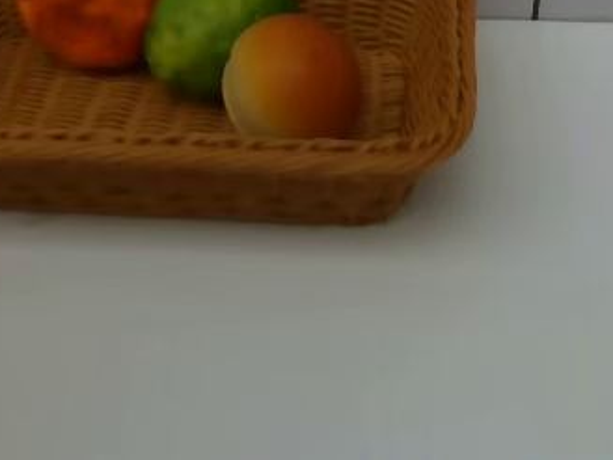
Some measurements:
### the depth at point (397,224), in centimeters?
56.0 centimeters

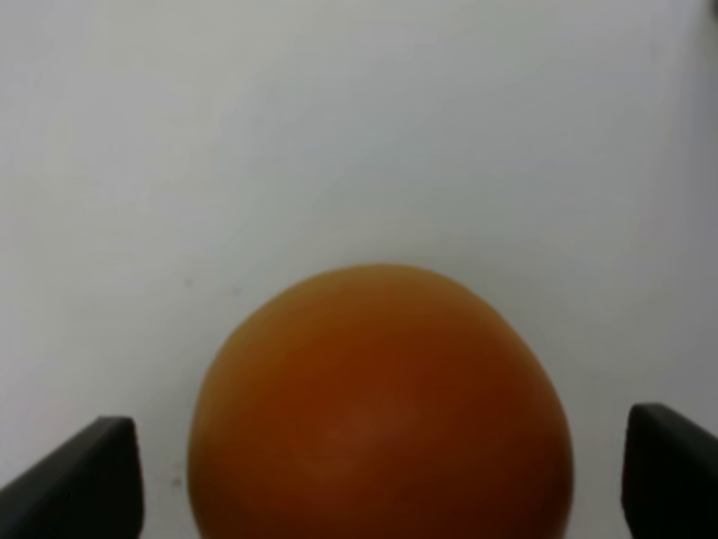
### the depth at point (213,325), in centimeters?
14.3 centimeters

